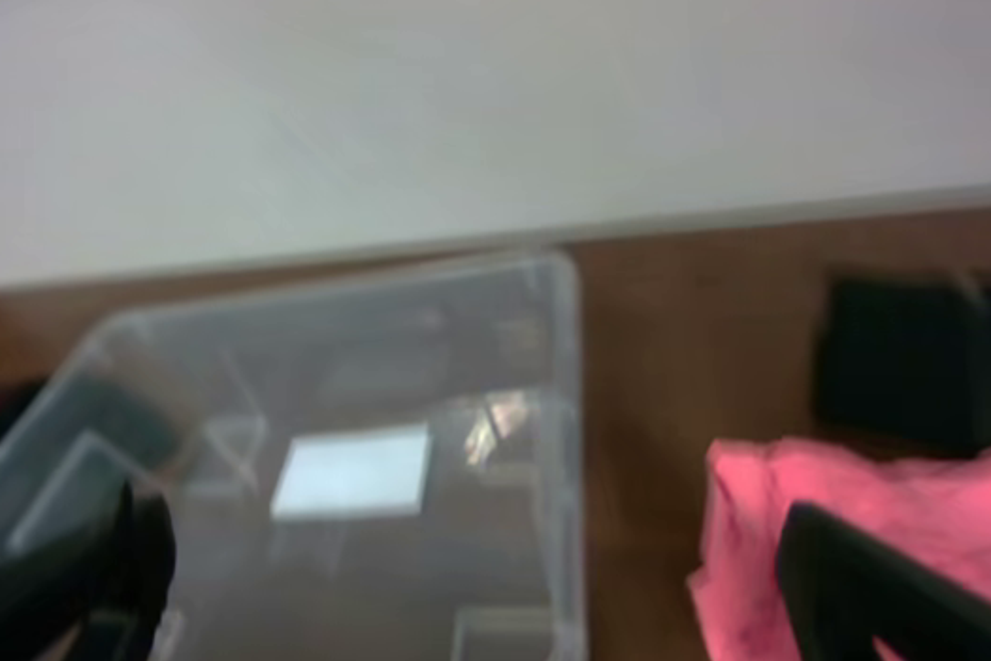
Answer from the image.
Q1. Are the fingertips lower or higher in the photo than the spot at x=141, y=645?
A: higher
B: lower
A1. A

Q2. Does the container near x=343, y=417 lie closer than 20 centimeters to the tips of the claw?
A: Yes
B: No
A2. B

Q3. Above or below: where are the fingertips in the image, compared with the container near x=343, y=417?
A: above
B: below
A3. B

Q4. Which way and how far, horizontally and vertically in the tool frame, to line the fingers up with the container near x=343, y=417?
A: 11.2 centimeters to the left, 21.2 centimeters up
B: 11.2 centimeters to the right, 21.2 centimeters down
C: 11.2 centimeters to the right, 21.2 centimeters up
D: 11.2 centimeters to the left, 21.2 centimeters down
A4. D

